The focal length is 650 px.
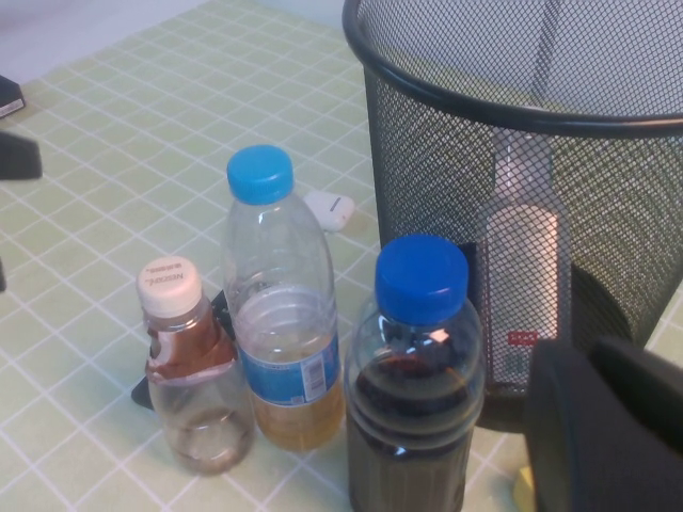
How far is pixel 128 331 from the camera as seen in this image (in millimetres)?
545

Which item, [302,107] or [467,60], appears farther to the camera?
[302,107]

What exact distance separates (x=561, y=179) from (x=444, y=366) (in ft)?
0.337

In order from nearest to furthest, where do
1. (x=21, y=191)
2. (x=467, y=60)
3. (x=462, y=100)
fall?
(x=462, y=100) < (x=467, y=60) < (x=21, y=191)

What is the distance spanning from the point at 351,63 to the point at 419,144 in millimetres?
592

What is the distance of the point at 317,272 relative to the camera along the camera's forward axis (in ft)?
1.154

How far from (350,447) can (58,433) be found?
0.778 feet

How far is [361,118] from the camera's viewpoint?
779mm

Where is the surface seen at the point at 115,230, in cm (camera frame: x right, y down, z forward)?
(-22.0, -3.9, 64.1)

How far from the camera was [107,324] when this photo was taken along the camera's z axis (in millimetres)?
551

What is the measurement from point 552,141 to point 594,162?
2.4cm

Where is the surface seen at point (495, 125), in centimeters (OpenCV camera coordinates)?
(6.8, -6.3, 28.2)

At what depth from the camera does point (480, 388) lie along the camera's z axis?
32.6cm

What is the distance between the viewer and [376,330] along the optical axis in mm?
310

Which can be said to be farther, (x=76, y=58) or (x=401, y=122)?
(x=76, y=58)

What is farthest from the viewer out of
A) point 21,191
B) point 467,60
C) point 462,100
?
point 21,191

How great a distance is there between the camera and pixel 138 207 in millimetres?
667

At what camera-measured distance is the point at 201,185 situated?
2.276ft

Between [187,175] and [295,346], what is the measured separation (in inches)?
15.41

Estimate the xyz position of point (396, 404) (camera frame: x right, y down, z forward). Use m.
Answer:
(0.028, 0.065, 0.313)

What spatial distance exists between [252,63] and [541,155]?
678 millimetres

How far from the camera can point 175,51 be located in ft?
3.061

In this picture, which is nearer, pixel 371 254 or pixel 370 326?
pixel 370 326
